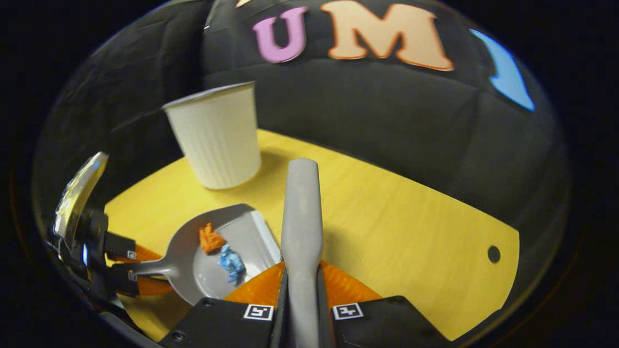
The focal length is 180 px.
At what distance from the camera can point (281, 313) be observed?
60mm

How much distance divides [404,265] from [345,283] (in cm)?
20.7

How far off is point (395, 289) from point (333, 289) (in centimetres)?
19.1

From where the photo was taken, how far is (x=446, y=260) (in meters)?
0.21

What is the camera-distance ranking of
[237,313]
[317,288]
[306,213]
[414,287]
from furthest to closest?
1. [414,287]
2. [306,213]
3. [317,288]
4. [237,313]

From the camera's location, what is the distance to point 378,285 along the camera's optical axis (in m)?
0.20

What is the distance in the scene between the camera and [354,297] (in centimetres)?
7.5

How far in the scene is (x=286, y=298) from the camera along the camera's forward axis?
80 millimetres

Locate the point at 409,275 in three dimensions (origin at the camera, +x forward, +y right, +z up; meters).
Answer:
(0.205, 0.161, -0.177)

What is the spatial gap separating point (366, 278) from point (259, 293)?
206 mm

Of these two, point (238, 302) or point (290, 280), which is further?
point (290, 280)

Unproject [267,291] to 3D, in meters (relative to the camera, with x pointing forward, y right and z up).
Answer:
(0.082, -0.024, -0.079)

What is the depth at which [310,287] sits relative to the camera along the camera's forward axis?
8.8 centimetres

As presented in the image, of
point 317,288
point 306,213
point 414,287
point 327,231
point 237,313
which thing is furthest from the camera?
point 327,231

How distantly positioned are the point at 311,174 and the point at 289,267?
90mm

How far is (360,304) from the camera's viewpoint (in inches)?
2.42

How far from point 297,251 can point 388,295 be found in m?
0.20

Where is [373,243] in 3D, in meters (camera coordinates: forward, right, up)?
(0.271, 0.110, -0.133)

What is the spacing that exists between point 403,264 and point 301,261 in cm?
22.6

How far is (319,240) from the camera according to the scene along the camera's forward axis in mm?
117

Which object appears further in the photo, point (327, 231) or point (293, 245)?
point (327, 231)

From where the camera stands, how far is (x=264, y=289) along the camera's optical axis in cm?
8.4

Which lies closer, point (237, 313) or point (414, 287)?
point (237, 313)
